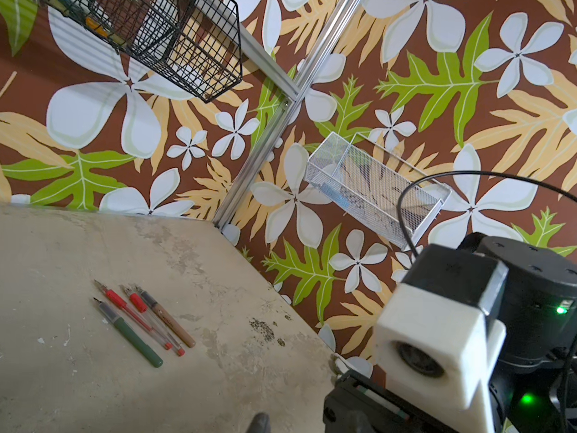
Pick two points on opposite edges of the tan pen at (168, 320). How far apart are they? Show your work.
Physical size ≈ 12.6 cm
Edges: (134, 285), (193, 346)
Apparent size = sqrt((193 - 134)^2 + (346 - 285)^2) = 85 px
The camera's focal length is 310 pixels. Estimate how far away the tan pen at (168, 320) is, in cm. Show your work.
Distance from the camera = focal length * physical size / apparent size = 310 * 12.6 / 85 = 46.0 cm
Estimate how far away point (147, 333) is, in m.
0.418
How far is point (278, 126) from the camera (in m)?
0.812
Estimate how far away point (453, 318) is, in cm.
9.6
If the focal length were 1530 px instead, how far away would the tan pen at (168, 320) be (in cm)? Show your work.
Distance from the camera = focal length * physical size / apparent size = 1530 * 12.6 / 85 = 226.8 cm
